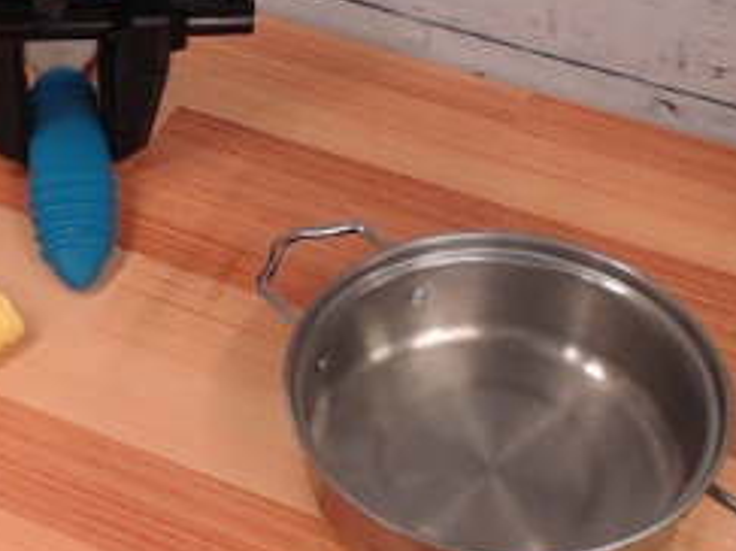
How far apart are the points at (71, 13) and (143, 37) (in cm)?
2.1
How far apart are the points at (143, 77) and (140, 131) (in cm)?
2.1
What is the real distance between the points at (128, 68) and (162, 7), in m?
0.02
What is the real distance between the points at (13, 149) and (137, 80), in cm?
4.3
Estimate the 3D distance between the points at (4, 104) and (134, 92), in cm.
3.5
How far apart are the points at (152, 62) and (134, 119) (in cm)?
2.2
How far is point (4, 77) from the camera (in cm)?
49.2
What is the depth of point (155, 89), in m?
0.50
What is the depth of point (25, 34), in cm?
49.4
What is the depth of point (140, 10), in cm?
48.4
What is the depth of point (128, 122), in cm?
50.9
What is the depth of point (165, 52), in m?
0.49
